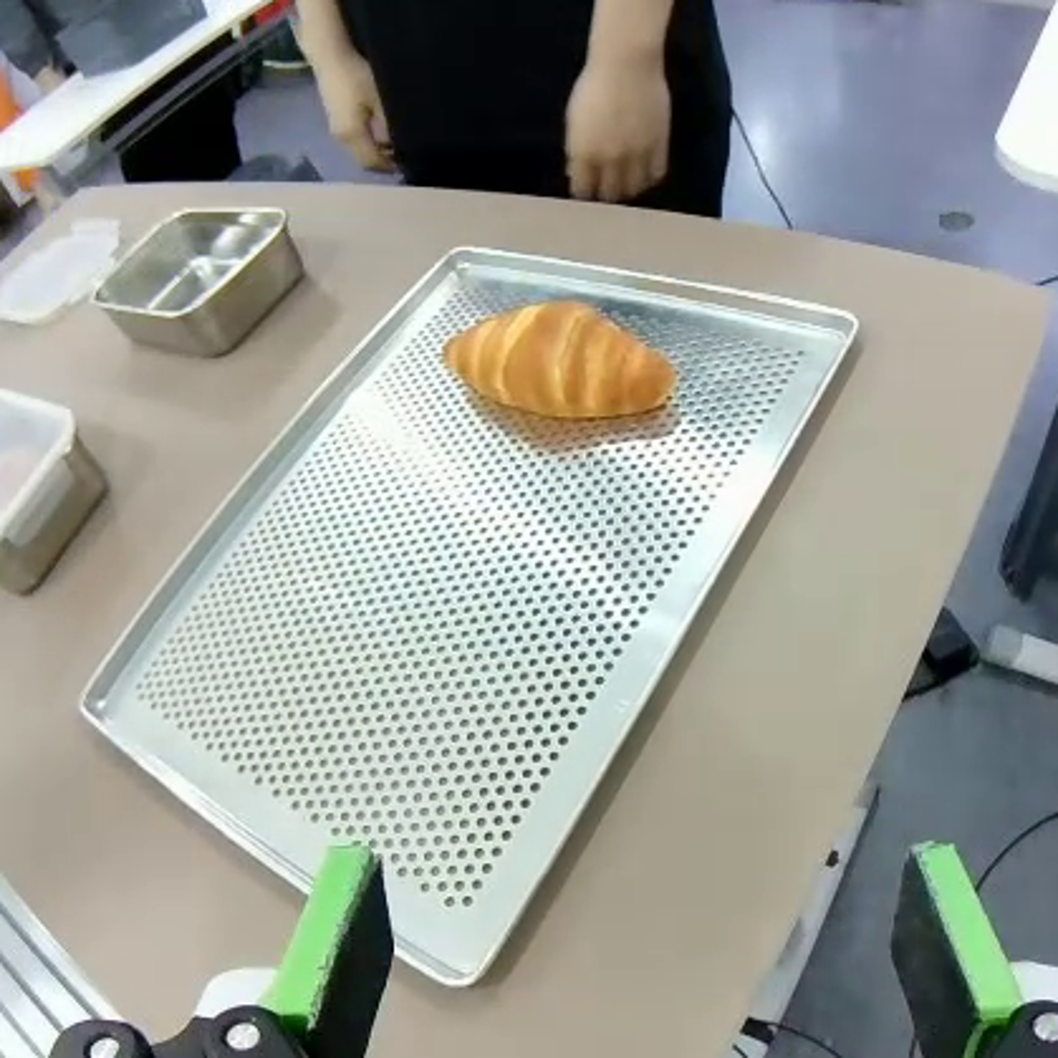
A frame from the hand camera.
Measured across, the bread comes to 2.7 inches.
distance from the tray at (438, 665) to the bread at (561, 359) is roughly 6.9 inches
